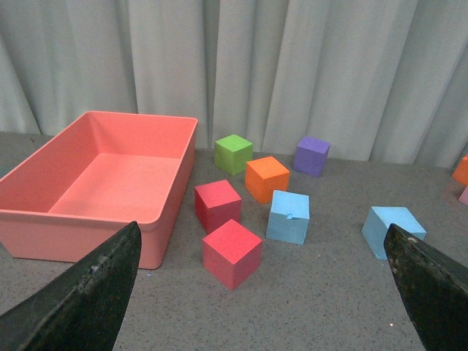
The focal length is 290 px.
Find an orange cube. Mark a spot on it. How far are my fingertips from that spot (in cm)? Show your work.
Where the fingertips would meet: at (263, 232), depth ≈ 10.2 cm
Orange cube: at (267, 175), depth ≈ 53.1 cm
Forward = object depth - fingertip depth = 53.1 - 10.2 = 42.9 cm
Right of the fingertips ≈ 5.1 cm
Down from the fingertips ≈ -2.6 cm
Total distance = √(forward² + right² + down²) = √(42.9² + 5.1² + (-2.6)²) = 43.3 cm
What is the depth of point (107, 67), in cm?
64.3
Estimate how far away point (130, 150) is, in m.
0.671
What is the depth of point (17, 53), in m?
0.659
